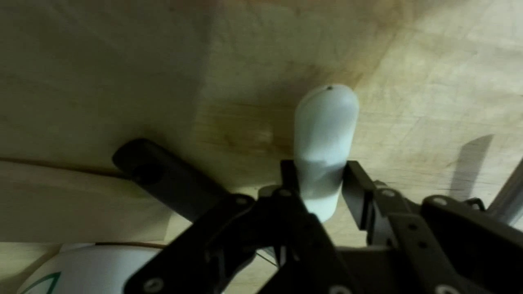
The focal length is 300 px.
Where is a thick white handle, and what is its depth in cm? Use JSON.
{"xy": [327, 109], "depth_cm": 13.4}
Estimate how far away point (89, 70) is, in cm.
11.8
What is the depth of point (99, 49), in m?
0.112
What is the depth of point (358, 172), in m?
0.150
